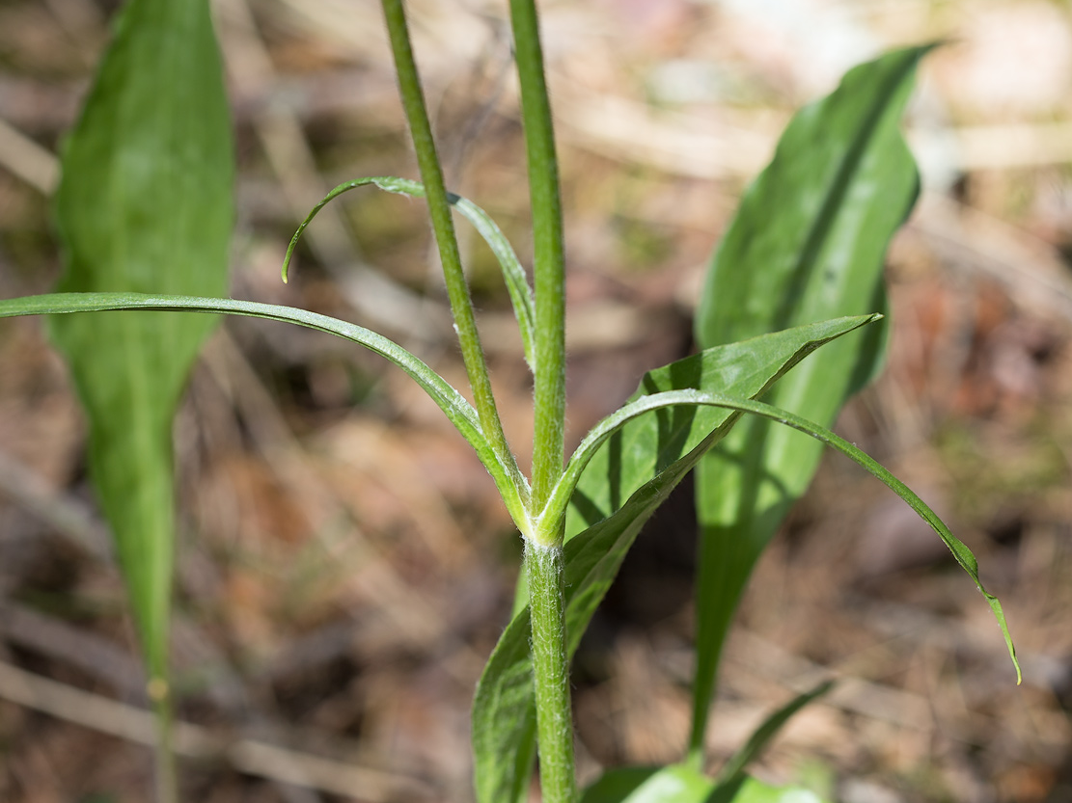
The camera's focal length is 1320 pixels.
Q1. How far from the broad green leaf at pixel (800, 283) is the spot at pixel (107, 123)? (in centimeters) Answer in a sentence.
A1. The real-world distance between the spot at pixel (107, 123) and the broad green leaf at pixel (800, 283) is approximately 11.5 cm.

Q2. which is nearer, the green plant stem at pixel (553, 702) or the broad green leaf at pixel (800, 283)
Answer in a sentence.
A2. For the green plant stem at pixel (553, 702) versus the broad green leaf at pixel (800, 283), closer to the camera is the green plant stem.

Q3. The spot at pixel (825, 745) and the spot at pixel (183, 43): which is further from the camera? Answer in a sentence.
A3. Seen from the camera, of the spot at pixel (825, 745) and the spot at pixel (183, 43) the further one is the spot at pixel (825, 745).

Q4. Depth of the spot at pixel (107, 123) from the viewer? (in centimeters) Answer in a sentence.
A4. From the lens, the spot at pixel (107, 123) is about 21.9 cm away.

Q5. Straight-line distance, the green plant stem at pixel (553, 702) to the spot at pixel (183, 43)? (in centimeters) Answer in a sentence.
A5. The green plant stem at pixel (553, 702) and the spot at pixel (183, 43) sit about 12.9 cm from each other.

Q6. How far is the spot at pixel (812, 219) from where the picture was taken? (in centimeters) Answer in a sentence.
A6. Along the camera's viewing axis, the spot at pixel (812, 219) is 19.6 cm out.

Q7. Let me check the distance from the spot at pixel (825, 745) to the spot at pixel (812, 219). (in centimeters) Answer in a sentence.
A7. In the real scene, the spot at pixel (825, 745) and the spot at pixel (812, 219) are separated by 13.9 cm, point to point.

